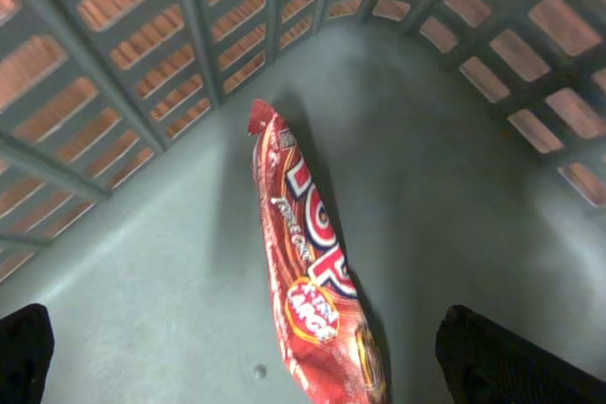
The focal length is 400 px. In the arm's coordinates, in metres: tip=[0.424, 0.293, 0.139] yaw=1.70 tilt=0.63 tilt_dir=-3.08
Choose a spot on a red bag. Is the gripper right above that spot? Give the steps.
Red bag: pixel (327, 345)
Where the gripper would land: (231, 289)
Offset right in the picture ≈ 0.044 m
Offset up in the picture ≈ -0.022 m
Picture right, in the arm's axes = (cos(yaw), sin(yaw)) = (cos(1.70), sin(1.70)) = (-0.129, 0.992)
Picture up, in the arm's axes = (-sin(yaw), cos(yaw)) = (-0.992, -0.129)
Move = offset right * picture right + offset up * picture up = 0.044 * (-0.129, 0.992) + (-0.022) * (-0.992, -0.129) = (0.016, 0.046) m
Target = tip + move = (0.424, 0.293) + (0.016, 0.046) = (0.440, 0.339) m
Distance to move = sqrt(0.016^2 + 0.046^2) = 0.049 m
Lined up (within 0.02 m)? 0.049 >= 0.02, so no
